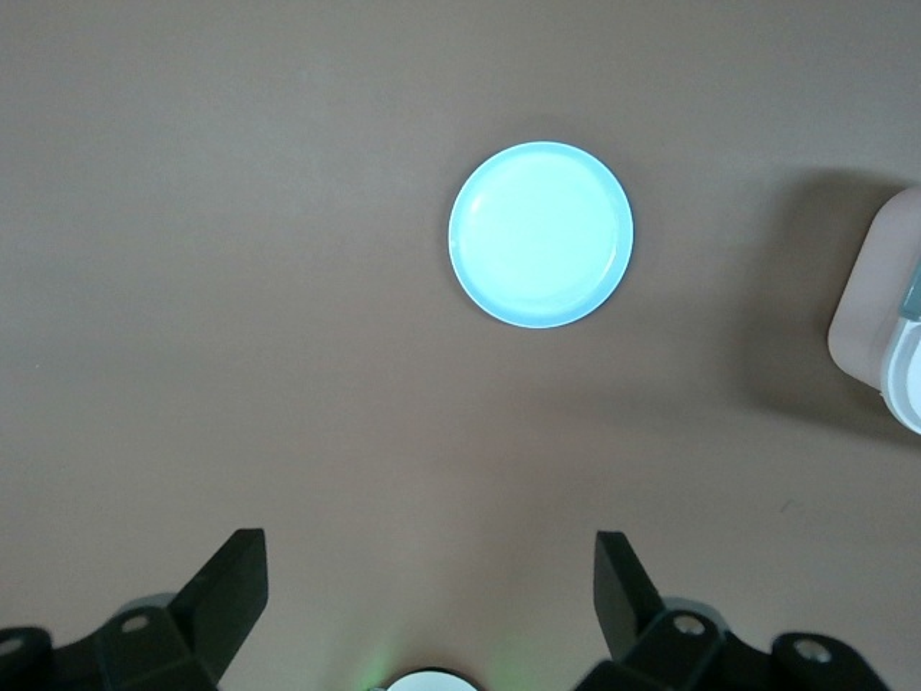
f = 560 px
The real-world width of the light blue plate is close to 7.3 inches.
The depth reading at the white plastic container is 19.0 inches.
